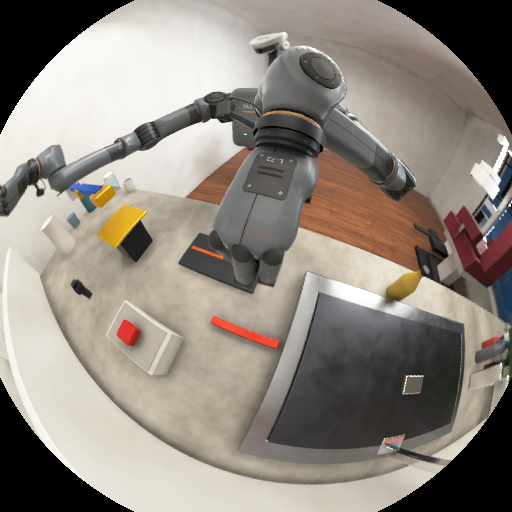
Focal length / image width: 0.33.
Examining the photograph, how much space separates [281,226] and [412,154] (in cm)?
517.2

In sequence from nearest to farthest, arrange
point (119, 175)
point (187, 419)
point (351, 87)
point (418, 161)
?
point (187, 419) < point (119, 175) < point (351, 87) < point (418, 161)

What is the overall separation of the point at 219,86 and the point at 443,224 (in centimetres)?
539.5

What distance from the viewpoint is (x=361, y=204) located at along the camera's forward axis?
88.68 inches

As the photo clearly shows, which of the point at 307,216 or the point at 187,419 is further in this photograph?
the point at 307,216

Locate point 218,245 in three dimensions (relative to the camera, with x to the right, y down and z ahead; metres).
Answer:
(-0.029, -0.008, 0.130)

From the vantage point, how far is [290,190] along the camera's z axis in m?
0.117

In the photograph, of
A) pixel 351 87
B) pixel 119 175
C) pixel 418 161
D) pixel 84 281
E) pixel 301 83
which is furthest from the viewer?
pixel 418 161

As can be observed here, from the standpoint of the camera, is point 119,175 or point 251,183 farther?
point 119,175

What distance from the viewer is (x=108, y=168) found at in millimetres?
940

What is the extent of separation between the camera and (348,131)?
0.571ft

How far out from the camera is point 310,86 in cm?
8.2

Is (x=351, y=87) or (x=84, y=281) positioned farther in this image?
(x=351, y=87)

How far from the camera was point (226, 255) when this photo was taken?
0.490 ft

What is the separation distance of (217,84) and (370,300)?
3.020 meters

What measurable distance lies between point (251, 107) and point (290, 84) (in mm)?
498

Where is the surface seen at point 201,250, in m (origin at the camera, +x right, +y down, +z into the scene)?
(-0.174, -0.018, 0.527)

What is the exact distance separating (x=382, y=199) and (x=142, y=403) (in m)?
3.708

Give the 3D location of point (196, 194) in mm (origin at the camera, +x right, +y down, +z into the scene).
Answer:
(-845, -873, 2220)

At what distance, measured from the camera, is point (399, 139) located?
7.737 ft

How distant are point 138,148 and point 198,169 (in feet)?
6.819

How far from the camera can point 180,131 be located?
153.1cm

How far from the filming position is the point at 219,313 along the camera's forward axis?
43.5 cm
